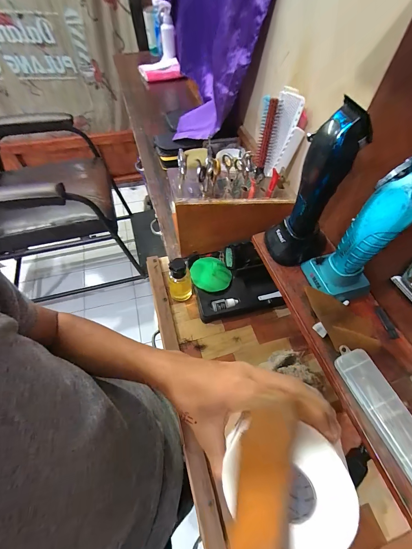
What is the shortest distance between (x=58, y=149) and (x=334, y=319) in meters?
2.25

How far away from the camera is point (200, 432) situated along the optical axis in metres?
0.22

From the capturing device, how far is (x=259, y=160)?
443 millimetres

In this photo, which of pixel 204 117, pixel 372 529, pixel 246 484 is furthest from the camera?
pixel 204 117

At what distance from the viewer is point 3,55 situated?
1576 mm

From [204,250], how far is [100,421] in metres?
0.34

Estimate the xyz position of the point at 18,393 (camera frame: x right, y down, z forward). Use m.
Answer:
(-0.128, 0.082, 0.172)

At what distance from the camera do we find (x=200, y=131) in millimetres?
653

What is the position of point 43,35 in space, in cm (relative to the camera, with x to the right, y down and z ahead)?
(-99.4, -146.0, 158.0)

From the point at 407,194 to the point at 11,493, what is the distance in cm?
37.6

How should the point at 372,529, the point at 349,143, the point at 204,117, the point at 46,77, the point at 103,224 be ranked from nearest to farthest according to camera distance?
the point at 349,143
the point at 372,529
the point at 204,117
the point at 103,224
the point at 46,77

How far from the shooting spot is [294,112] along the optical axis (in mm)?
403

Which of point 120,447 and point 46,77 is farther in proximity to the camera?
point 46,77

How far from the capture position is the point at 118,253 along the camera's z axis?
1727 mm

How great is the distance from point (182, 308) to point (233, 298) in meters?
0.10

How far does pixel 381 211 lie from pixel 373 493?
1.177 feet

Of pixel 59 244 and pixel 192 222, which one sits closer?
pixel 192 222

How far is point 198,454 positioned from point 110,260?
5.136 feet

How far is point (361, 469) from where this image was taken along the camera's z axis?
0.31 meters

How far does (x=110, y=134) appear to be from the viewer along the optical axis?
1.82 meters

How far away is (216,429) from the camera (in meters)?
0.22

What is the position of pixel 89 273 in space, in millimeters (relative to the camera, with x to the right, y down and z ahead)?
(-784, -2, 1697)

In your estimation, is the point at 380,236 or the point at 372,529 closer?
the point at 380,236
